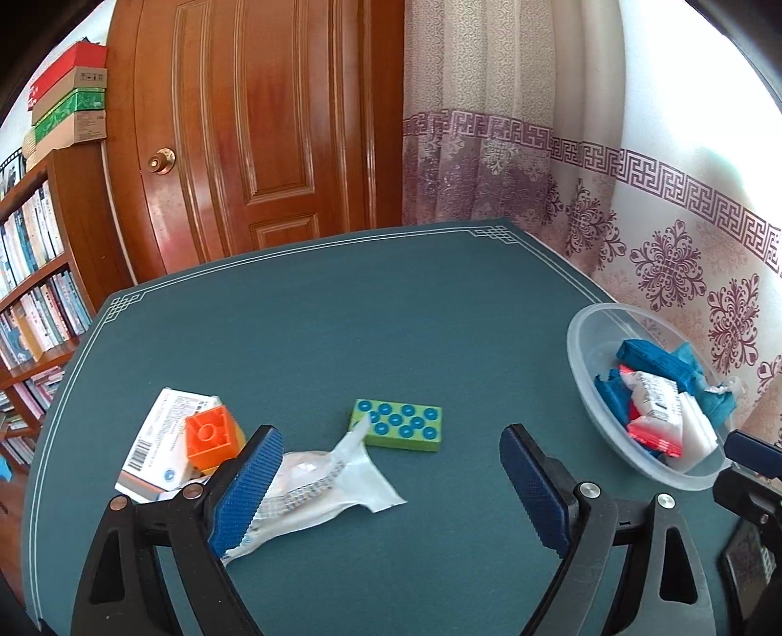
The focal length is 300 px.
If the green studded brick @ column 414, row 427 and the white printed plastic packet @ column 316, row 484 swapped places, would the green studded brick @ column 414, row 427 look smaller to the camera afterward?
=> no
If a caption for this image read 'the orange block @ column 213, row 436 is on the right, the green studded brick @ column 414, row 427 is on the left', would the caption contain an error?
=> yes
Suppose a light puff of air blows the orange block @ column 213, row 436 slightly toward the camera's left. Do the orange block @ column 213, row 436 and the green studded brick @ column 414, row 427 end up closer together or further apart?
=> further apart
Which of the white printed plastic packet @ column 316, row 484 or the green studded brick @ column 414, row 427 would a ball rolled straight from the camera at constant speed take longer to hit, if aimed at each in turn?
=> the green studded brick
